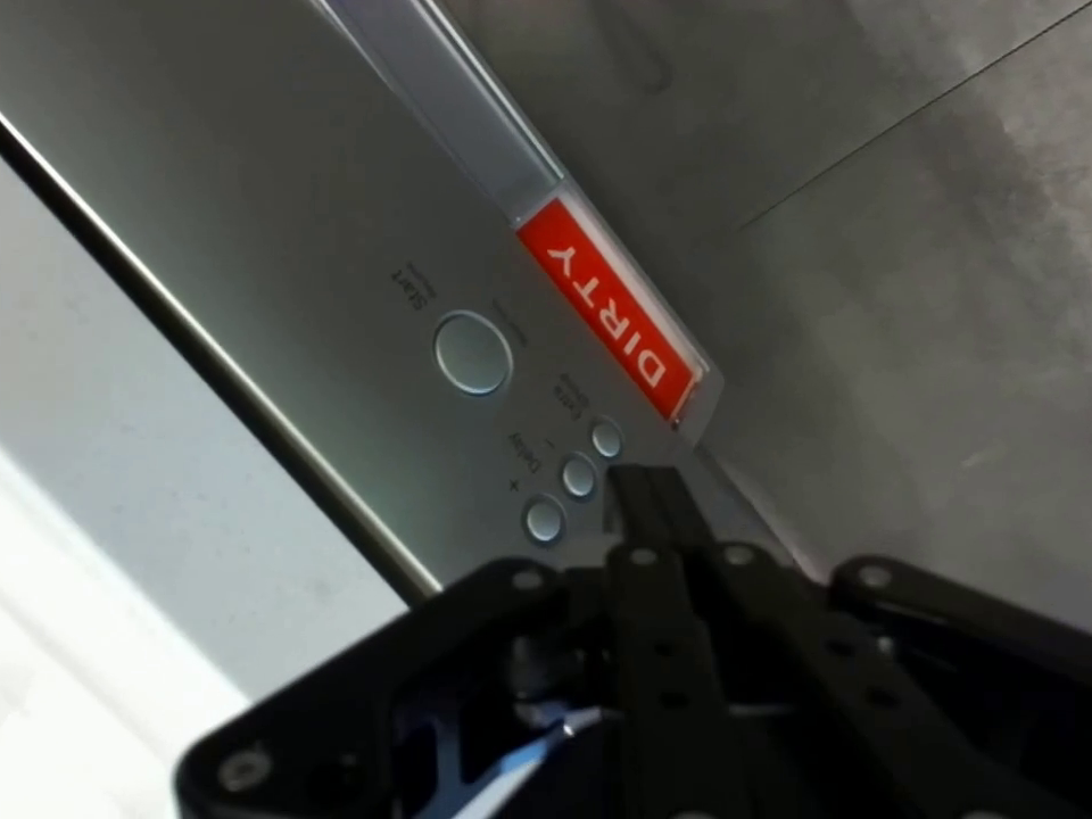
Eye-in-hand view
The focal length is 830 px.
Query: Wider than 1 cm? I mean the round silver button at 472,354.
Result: yes
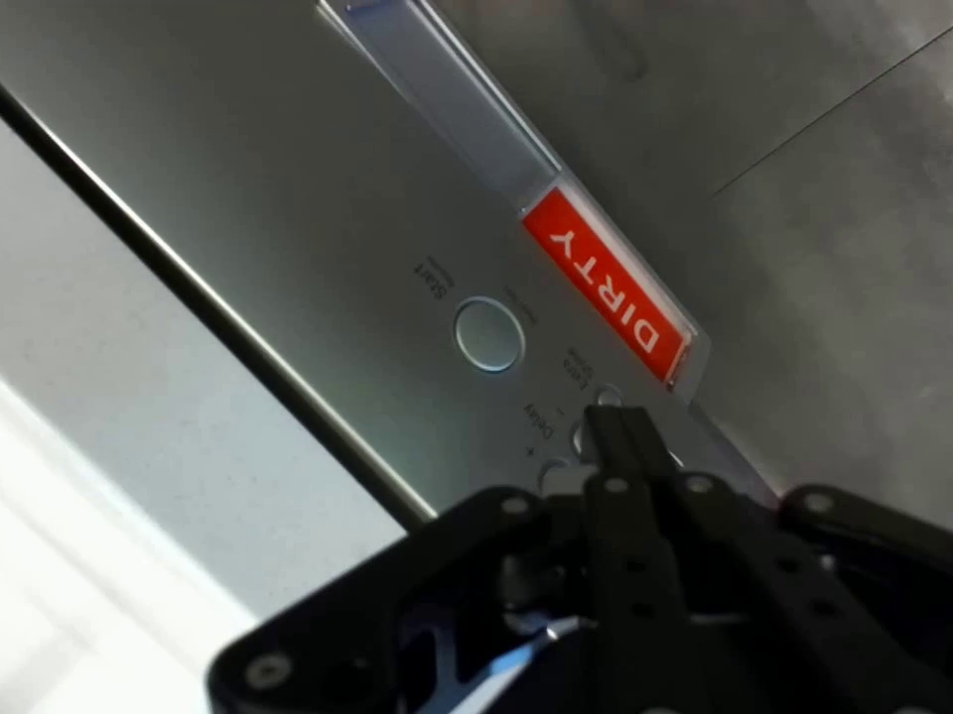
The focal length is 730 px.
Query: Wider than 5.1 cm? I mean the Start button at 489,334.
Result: no
